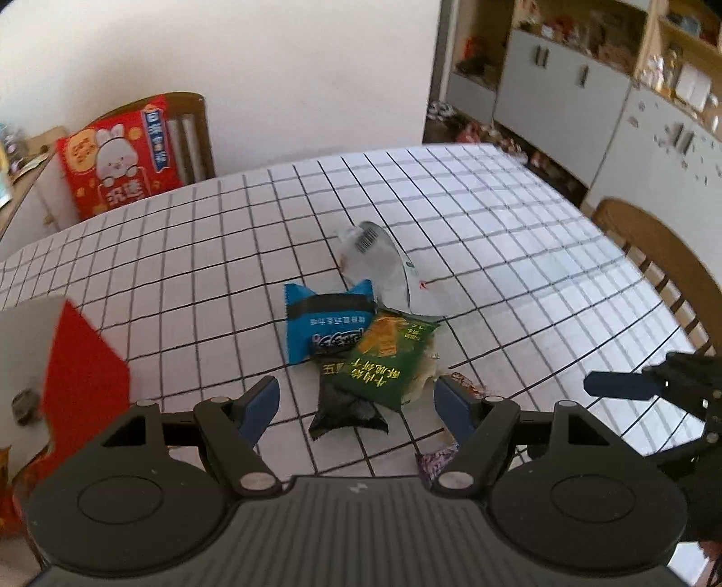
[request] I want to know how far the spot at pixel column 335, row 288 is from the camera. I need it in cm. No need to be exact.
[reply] Its depth is about 32 centimetres.
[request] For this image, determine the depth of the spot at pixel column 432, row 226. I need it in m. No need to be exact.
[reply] It's 0.39 metres away.
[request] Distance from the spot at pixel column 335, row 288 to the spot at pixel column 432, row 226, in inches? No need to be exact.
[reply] 6 inches
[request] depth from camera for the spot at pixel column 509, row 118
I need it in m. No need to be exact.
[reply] Roughly 1.97 metres from the viewpoint.
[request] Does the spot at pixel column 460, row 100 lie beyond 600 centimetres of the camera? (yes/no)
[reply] No
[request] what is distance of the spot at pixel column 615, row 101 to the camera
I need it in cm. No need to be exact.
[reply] It's 118 centimetres away.
